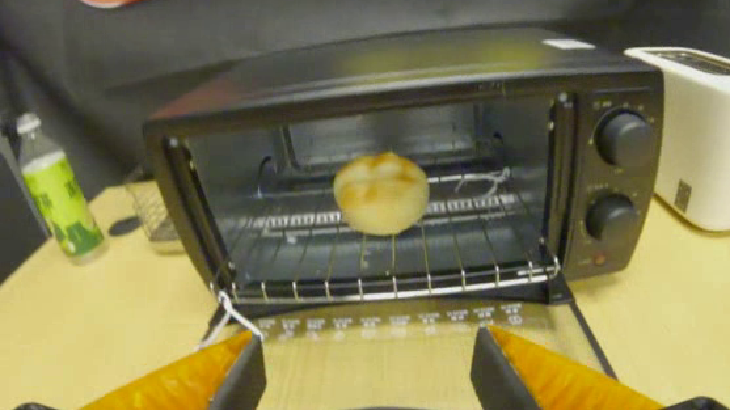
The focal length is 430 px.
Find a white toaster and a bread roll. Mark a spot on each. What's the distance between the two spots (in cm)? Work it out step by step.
White toaster: at (726, 194), depth: about 28.4 cm
Bread roll: at (383, 181), depth: about 29.2 cm
Difference across the image: about 31.2 cm
Depth difference = 29.2 - 28.4 = 0.8 cm
Distance = sqrt(difference across the image^2 + depth difference^2) = sqrt(31.2^2 + 0.8^2) = 31.2 cm
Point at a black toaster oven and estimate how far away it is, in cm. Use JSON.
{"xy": [528, 135], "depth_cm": 29.1}
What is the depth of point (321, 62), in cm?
32.7
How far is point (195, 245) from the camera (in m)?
0.28
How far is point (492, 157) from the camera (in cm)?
40.4
